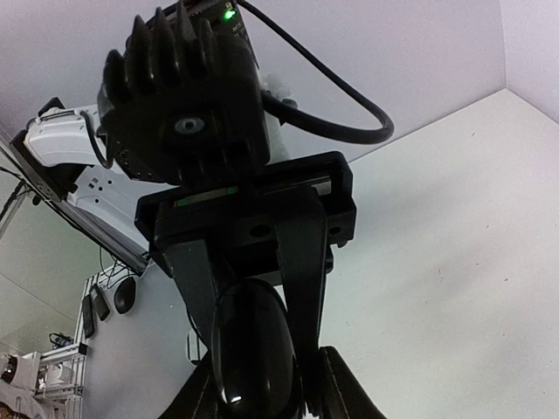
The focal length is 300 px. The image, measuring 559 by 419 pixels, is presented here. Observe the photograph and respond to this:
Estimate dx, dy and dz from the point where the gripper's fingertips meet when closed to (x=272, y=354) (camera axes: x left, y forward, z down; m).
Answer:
(0.000, -0.020, -0.014)

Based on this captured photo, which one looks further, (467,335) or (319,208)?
(467,335)

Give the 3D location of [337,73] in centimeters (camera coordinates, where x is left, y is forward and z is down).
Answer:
(-11.8, 50.7, -25.1)

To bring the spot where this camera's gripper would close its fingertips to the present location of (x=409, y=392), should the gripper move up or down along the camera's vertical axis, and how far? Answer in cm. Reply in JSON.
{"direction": "down", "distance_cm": 18.9}

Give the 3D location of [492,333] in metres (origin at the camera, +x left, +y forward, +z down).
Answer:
(-0.297, 0.310, 0.167)

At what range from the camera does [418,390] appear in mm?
314

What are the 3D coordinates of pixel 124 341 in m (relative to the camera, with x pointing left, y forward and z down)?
(0.348, 0.598, 0.308)

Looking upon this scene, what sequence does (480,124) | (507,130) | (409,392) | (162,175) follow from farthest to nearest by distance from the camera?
1. (480,124)
2. (507,130)
3. (409,392)
4. (162,175)

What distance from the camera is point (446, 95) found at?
565 millimetres

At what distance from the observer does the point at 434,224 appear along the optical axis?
45.9 cm

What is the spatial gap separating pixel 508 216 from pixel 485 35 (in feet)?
1.340

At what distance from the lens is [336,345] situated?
41.1 cm

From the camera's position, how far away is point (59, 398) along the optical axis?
0.550 meters

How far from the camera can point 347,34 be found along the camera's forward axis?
1.502 ft

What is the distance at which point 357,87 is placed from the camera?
0.531 meters

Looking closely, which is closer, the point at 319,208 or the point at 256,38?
the point at 319,208

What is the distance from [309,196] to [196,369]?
0.076 meters

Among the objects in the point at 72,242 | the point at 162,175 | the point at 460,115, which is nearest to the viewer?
the point at 162,175

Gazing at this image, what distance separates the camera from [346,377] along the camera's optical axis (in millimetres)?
72

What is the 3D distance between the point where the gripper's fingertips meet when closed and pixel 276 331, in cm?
2.3

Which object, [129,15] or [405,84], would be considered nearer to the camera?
[129,15]

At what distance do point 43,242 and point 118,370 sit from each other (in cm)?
95.6

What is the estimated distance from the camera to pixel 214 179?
0.317ft

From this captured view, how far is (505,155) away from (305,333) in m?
0.588

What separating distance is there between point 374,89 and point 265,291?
1.830 ft

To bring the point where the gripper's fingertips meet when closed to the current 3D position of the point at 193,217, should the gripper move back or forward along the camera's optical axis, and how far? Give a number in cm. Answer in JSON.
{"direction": "forward", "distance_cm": 2.7}

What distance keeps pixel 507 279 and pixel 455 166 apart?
0.252 m
